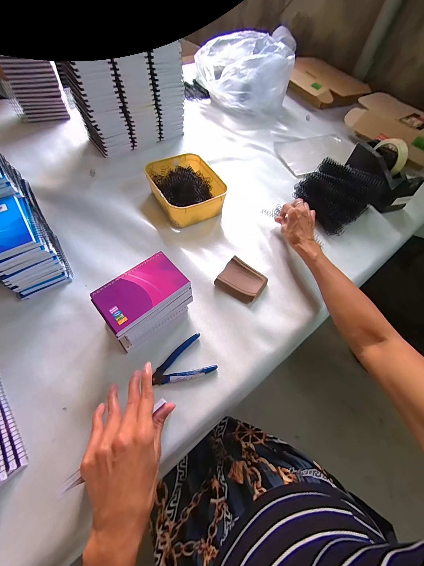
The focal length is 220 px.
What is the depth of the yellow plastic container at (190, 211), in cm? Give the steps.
Endpoints: (176, 155), (200, 222)
Actual span: about 18.0 cm
Span in pixels = sqrt((200 - 176)^2 + (222 - 155)^2) = 71 px
Depth = focal length * actual span / span in pixels = 220 * 18.0 / 71 = 55.8 cm
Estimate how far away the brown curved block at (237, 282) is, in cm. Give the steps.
Endpoints: (223, 269), (260, 294)
Actual span: about 9.2 cm
Span in pixels = sqrt((260 - 223)^2 + (294 - 269)^2) = 45 px
Depth = focal length * actual span / span in pixels = 220 * 9.2 / 45 = 45.0 cm
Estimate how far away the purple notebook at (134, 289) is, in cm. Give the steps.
Endpoints: (102, 317), (172, 263)
Actual span: about 13.9 cm
Span in pixels = sqrt((172 - 102)^2 + (317 - 263)^2) = 88 px
Depth = focal length * actual span / span in pixels = 220 * 13.9 / 88 = 34.8 cm
